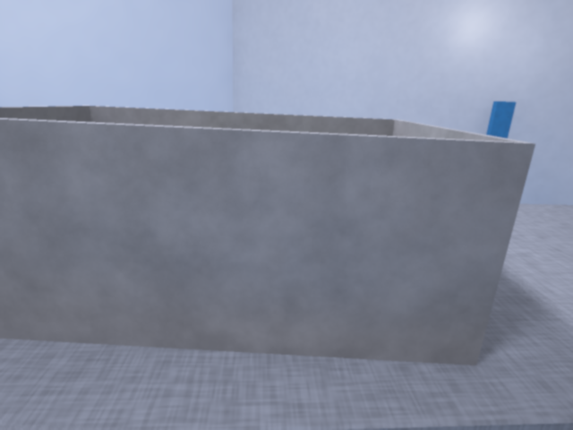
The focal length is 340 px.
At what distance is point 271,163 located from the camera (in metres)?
0.287

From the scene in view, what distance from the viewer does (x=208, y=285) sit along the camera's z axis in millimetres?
325

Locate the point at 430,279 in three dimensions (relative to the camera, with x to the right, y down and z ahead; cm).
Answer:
(13.2, 5.9, 31.6)

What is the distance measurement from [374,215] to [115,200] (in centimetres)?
22.8

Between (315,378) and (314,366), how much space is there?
0.015 metres

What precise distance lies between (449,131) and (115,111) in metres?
0.590

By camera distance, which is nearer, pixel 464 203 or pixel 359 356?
pixel 464 203

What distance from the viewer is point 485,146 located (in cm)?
27.7

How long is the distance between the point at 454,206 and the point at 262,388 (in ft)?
0.760

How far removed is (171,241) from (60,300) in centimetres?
13.3

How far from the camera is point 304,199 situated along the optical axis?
296 millimetres

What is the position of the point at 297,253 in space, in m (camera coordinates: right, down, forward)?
(0.010, 0.035, 0.312)

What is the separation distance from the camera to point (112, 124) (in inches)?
11.06

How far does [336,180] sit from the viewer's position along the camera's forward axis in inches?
11.40

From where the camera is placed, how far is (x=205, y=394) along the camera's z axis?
0.297 metres

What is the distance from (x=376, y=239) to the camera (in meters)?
0.305

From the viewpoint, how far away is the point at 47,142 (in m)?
0.287

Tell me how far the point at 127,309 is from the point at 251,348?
12.8cm

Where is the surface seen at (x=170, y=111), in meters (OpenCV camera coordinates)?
(-0.222, -0.198, 0.655)

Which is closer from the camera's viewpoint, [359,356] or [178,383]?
[178,383]

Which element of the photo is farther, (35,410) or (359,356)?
(359,356)
